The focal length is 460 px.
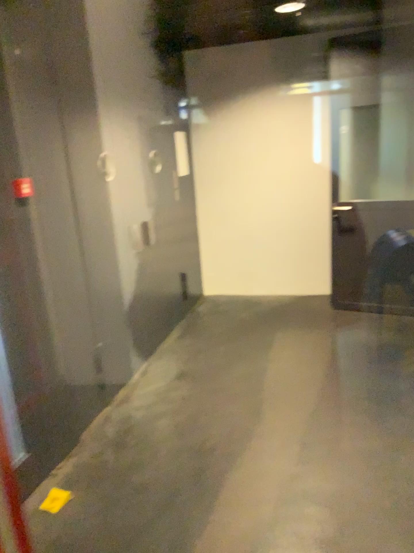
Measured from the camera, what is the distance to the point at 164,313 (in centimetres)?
425

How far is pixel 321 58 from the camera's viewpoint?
432 centimetres

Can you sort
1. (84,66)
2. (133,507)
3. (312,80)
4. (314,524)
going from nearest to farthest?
(314,524)
(133,507)
(84,66)
(312,80)

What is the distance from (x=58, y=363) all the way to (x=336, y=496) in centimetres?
164

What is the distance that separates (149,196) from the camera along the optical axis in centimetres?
415

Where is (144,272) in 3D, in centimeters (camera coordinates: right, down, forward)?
(-52, 1, 390)

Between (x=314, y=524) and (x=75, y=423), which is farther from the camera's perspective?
(x=75, y=423)

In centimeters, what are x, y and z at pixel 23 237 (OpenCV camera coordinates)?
(-90, -16, 230)

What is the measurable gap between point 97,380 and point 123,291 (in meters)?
0.67

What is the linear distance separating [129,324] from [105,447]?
1054mm

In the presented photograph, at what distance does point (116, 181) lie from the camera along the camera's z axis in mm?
3408

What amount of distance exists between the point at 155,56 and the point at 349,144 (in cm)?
198

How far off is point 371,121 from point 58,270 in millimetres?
3200

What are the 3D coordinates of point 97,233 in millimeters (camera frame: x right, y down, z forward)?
(-735, -250, 3127)

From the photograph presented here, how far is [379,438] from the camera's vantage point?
8.31ft

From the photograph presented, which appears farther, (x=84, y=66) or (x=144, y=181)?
(x=144, y=181)

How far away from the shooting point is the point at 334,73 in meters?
3.96

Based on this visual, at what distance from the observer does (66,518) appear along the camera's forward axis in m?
2.17

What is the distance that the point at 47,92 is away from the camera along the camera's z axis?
8.52 ft

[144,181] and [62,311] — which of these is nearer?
[62,311]

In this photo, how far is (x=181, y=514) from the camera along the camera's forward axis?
212 cm

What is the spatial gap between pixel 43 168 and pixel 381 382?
2.48 meters

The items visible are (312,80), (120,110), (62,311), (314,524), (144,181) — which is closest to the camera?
(314,524)
